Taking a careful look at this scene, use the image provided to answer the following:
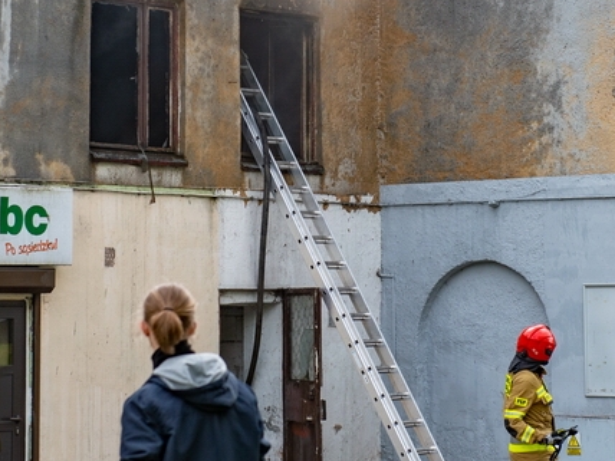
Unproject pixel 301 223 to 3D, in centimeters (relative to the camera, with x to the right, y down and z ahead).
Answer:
(-6, -7, 1578)

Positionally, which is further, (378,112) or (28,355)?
(378,112)

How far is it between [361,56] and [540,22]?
7.08 feet

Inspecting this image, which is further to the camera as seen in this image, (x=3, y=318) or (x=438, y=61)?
(x=438, y=61)

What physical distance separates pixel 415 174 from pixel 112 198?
11.6 feet

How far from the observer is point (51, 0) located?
14411 millimetres

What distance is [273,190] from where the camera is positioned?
16.0 m

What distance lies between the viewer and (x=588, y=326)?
15.2m

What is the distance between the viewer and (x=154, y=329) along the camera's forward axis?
6.19 m

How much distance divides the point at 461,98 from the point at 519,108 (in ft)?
2.39

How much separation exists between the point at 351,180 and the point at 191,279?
7.84 ft

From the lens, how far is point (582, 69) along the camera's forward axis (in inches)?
607

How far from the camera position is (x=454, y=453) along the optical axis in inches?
648

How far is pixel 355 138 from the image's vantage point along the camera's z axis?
17.0 m

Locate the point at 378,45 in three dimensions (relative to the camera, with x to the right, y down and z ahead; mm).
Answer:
(749, -1952, 17291)

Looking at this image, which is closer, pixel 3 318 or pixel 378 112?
pixel 3 318

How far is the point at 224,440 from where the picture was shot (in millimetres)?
6116

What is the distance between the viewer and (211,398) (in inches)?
239

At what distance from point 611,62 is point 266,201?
3496 millimetres

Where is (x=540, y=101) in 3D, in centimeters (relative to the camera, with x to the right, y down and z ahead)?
(225, -124, 1580)

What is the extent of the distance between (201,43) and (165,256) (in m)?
2.07
